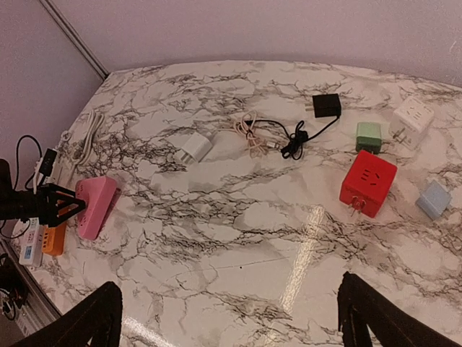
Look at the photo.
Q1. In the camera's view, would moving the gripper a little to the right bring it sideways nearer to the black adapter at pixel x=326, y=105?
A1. yes

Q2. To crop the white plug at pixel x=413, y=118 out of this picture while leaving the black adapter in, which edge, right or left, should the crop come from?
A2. right

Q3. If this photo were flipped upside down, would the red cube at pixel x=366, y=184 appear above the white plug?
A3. yes

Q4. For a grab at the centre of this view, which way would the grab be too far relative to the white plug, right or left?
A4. left

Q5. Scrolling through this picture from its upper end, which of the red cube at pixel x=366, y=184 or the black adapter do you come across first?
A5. the black adapter

